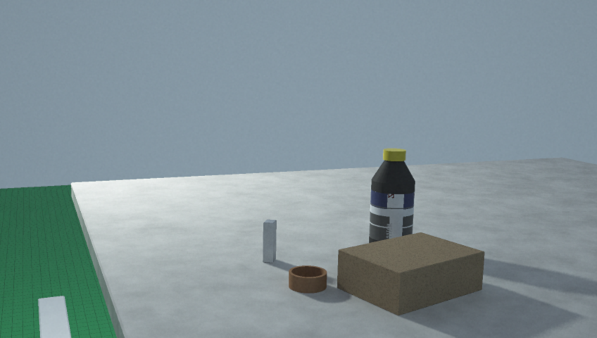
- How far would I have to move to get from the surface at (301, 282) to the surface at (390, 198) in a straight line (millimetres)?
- 200 millimeters
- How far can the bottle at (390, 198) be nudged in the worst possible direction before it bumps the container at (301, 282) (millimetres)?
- 146 millimeters
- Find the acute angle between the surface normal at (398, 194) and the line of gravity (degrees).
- 89 deg
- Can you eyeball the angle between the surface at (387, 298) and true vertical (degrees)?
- 0 deg
